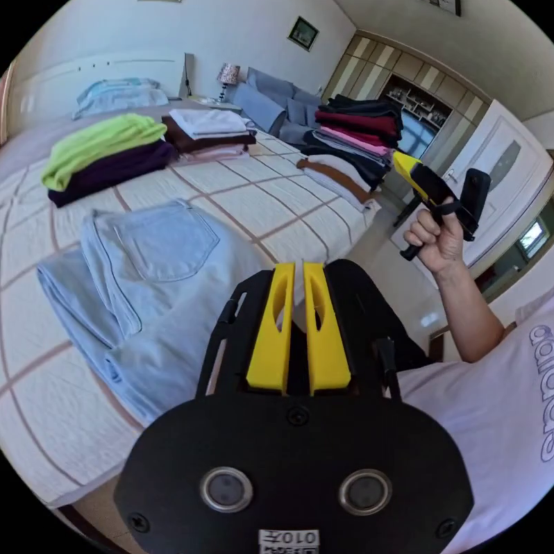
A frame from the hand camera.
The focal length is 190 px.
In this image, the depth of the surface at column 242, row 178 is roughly 63.1 cm.
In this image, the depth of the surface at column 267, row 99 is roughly 180.3 cm.
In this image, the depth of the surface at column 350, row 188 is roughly 76.9 cm.
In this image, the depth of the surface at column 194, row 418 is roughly 4.7 cm.
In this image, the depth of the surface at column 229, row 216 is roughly 48.5 cm.
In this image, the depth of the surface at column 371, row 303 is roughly 48.1 cm.
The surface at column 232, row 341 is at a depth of 7.7 cm.
